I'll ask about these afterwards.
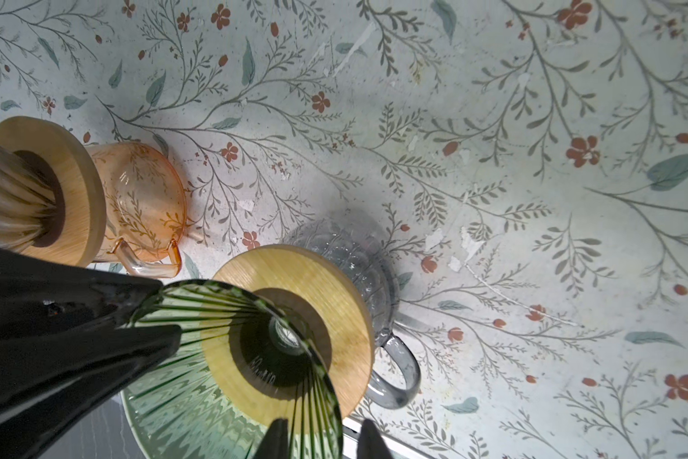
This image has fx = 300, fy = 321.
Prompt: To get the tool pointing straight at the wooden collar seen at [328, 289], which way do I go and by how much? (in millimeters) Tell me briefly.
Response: 4 mm right and 11 mm up.

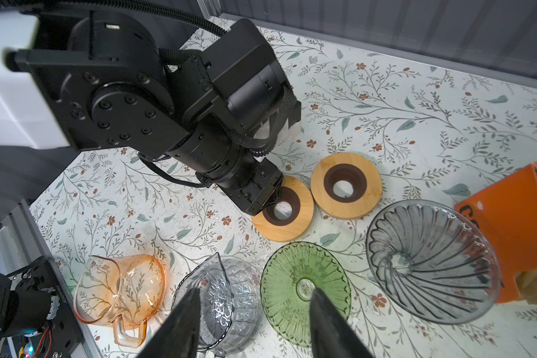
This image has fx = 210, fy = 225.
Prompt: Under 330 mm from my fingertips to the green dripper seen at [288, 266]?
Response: yes

